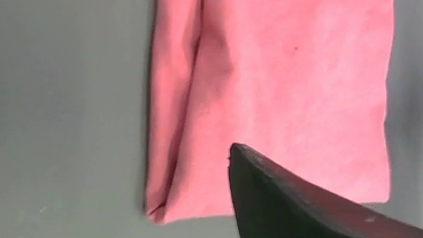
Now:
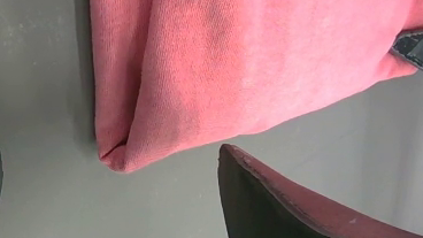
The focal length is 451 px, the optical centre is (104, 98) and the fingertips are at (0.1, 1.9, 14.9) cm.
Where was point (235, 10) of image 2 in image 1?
[235, 120]
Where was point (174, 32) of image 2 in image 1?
[198, 130]
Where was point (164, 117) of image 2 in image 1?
[191, 183]
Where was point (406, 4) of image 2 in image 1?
[365, 142]
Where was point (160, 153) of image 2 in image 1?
[188, 211]
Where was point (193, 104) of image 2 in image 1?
[210, 177]
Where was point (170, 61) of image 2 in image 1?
[196, 147]
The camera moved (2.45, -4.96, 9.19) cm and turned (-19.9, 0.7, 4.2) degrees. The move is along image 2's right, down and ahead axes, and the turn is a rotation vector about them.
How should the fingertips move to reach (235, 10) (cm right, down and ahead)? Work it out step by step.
Match in image 1: (235, 120)
Lens distortion: small
With the camera's turn undone = (235, 120) rotated by (19.9, -0.7, -4.2) degrees = (231, -51)
Disparity in y = -51 − 10 = -61 px
Pixels from centre = -51 − 98 = -149 px
Depth = (focal length × move down − pixels from centre × move ahead) ÷ disparity = (451 × (-4.96) − (-149) × 9.19) ÷ (-61) = (-2236.96 − (-1369.31)) ÷ (-61) = -867.65 ÷ (-61) = 14.2 cm
Right of the camera = (x − centre x) × depth ÷ focal length = (235 − 104) × 14.2 ÷ 451 = 4.1 cm
Down from the camera = (y − centre y) × depth ÷ focal length = (10 − 98) × 14.2 ÷ 451 = -2.8 cm
Offset = (right, down, depth) − fingertips = (4.1, -2.8, 14.2) − (0.1, 1.9, 14.9) = (4.0, -4.7, -0.7) cm
Would closing now pinch that exact spot? no
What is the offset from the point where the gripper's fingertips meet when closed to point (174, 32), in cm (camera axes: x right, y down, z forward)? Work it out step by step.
Match in image 1: (198, 130)
Lens distortion: small
With the camera's turn undone = (198, 130) rotated by (19.9, -0.7, -4.2) degrees = (192, -37)
Disparity in y = -37 − 32 = -69 px
Pixels from centre = -37 − 98 = -135 px
Depth = (focal length × move down − pixels from centre × move ahead) ÷ disparity = (451 × (-4.96) − (-135) × 9.19) ÷ (-69) = (-2236.96 − (-1240.65)) ÷ (-69) = -996.31 ÷ (-69) = 14.4 cm
Right of the camera = (x − centre x) × depth ÷ focal length = (174 − 104) × 14.4 ÷ 451 = 2.2 cm
Down from the camera = (y − centre y) × depth ÷ focal length = (32 − 98) × 14.4 ÷ 451 = -2.1 cm
Offset = (right, down, depth) − fingertips = (2.2, -2.1, 14.4) − (0.1, 1.9, 14.9) = (2.1, -4.0, -0.5) cm
Would closing now pinch that exact spot? no
